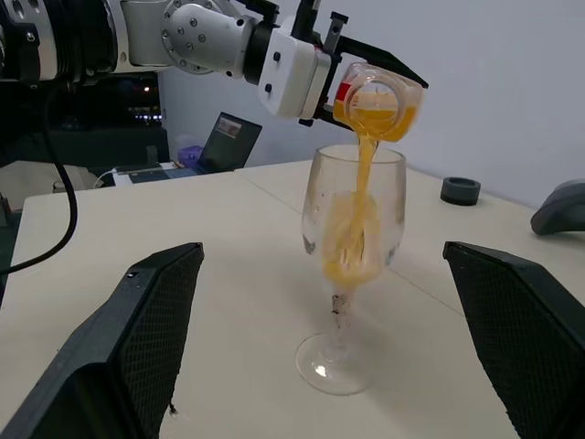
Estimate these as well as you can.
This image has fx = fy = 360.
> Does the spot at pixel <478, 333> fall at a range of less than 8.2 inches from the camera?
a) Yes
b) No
a
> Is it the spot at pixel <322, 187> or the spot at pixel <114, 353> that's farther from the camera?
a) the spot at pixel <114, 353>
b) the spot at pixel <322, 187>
b
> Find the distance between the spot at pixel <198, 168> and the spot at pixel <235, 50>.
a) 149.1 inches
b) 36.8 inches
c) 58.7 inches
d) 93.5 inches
b
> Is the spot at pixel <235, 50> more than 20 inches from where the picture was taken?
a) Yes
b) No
b
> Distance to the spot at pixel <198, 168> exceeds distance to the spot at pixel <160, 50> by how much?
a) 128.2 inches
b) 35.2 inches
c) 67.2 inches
b
